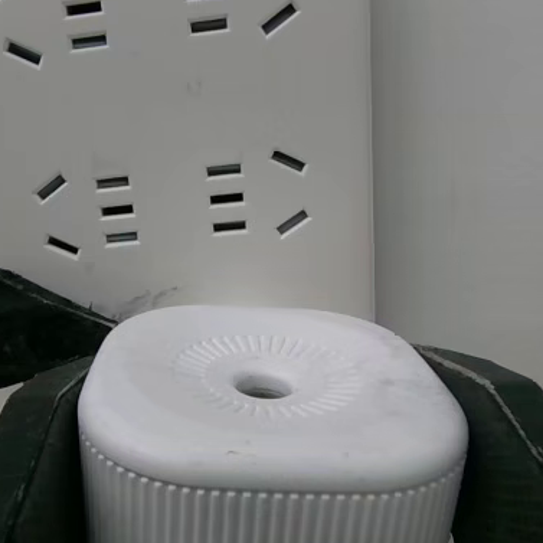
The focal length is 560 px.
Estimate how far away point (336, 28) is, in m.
0.100
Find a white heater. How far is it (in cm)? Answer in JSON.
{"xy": [271, 465], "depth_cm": 6.4}
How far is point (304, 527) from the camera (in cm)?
6.5
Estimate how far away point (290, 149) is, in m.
0.109
